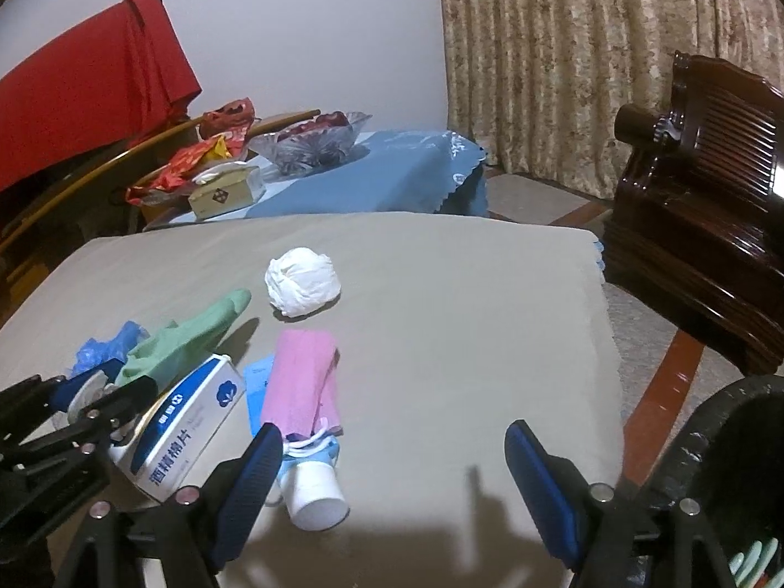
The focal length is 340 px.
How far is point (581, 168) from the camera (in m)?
1.58
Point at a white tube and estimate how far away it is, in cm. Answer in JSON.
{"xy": [316, 497], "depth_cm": 13.2}
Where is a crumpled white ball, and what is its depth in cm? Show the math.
Location: (303, 284)
Edges: (268, 295), (333, 267)
Span in the image = √((333 - 268)² + (295 - 267)²) = 71 px
Real span ≈ 5.5 cm
Depth = focal length · real span / span in the image = 340 · 5.5 / 71 = 26.3 cm
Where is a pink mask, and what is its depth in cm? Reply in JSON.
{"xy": [300, 383], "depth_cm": 18.2}
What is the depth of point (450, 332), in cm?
23.3
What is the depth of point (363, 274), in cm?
29.7
